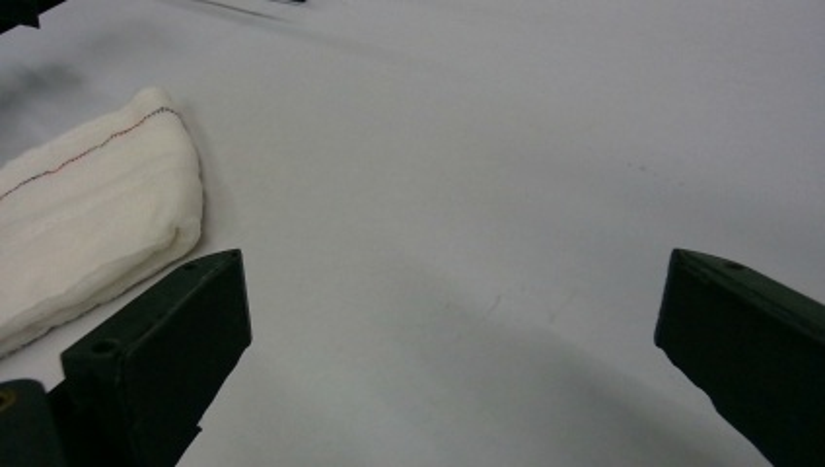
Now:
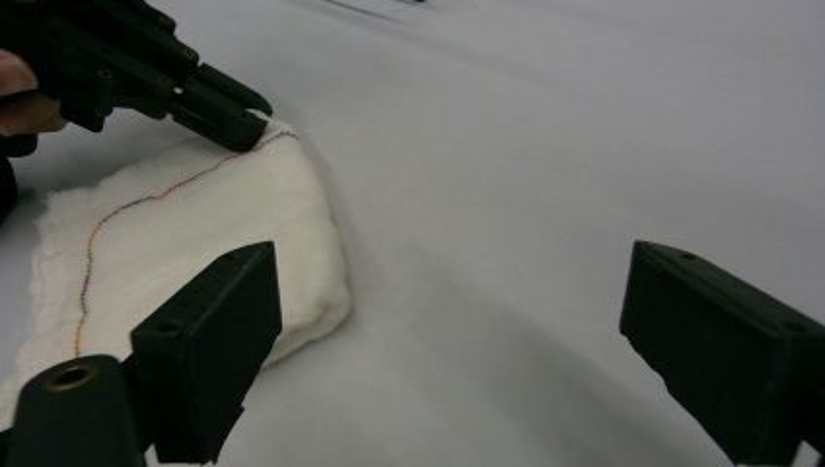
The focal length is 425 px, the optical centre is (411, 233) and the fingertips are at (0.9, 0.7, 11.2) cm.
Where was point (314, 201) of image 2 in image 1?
[181, 158]
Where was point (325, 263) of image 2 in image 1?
[176, 200]
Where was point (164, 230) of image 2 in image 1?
[54, 193]
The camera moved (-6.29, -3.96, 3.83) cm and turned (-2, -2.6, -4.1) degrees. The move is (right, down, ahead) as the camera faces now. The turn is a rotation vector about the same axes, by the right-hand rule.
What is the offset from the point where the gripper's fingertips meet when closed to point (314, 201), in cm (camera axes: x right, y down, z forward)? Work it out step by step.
In image 1: (181, 158)
Lens distortion: small
With the camera's turn undone = (181, 158) rotated by (2, 2.6, 4.1) degrees = (210, 129)
Parallax in x = 210 - 314 = -104 px
Pixels from centre = 210 - 411 = -201 px
Depth = (focal length · move right - pixels from centre · move ahead) / parallax = (425 · (-6.29) - (-201) · 3.83) / (-104) = (-2673.25 - (-769.83)) / (-104) = -1903.42 / (-104) = 18.3 cm
Right of the camera = (x - centre x) · depth / focal length = (314 - 411) · 18.3 / 425 = -4.2 cm
Down from the camera = (y - centre y) · depth / focal length = (201 - 233) · 18.3 / 425 = -1.4 cm
Offset = (right, down, depth) - fingertips = (-4.2, -1.4, 18.3) - (0.9, 0.7, 11.2) = (-5.1, -2.1, 7.1) cm
Would the fingertips close on that exact spot? no
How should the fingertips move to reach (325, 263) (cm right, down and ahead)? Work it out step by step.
In image 1: (176, 200)
Lens distortion: small
With the camera's turn undone = (176, 200) rotated by (2, 2.6, 4.1) degrees = (203, 170)
Parallax in x = 203 - 325 = -122 px
Pixels from centre = 203 - 411 = -208 px
Depth = (focal length · move right - pixels from centre · move ahead) / parallax = (425 · (-6.29) - (-208) · 3.83) / (-122) = (-2673.25 - (-796.64)) / (-122) = -1876.61 / (-122) = 15.4 cm
Right of the camera = (x - centre x) · depth / focal length = (325 - 411) · 15.4 / 425 = -3.1 cm
Down from the camera = (y - centre y) · depth / focal length = (263 - 233) · 15.4 / 425 = 1.1 cm
Offset = (right, down, depth) - fingertips = (-3.1, 1.1, 15.4) - (0.9, 0.7, 11.2) = (-4.0, 0.4, 4.2) cm
Would the fingertips close on that exact spot? no
